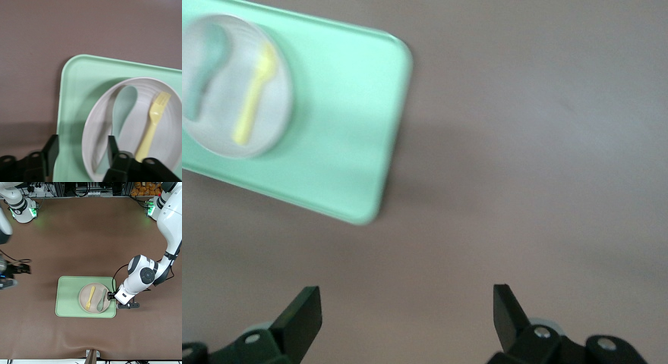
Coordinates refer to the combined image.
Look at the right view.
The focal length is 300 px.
How much farther forward along the tool axis is the tray at x=349, y=113 than the fingertips?
Answer: ~270mm
To have my jaws aim straight at the tray at x=349, y=113, which way in my camera view: up or down?
Answer: up
In this picture, the tray at x=349, y=113 is left of the gripper or right?
Answer: left
